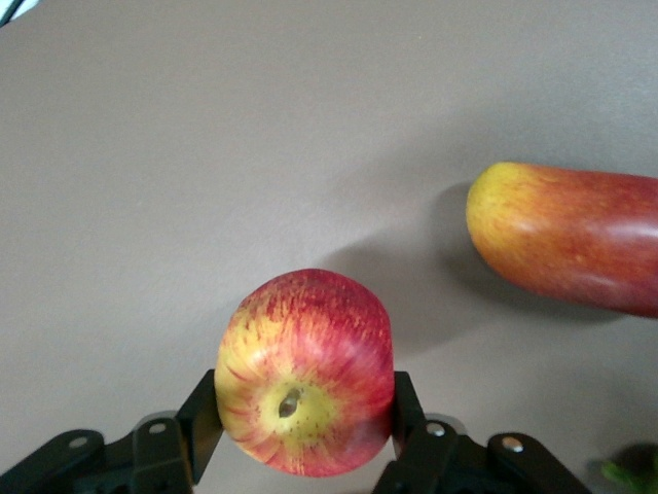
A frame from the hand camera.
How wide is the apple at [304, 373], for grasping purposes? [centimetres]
6.3 centimetres
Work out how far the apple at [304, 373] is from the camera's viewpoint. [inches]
5.1 inches
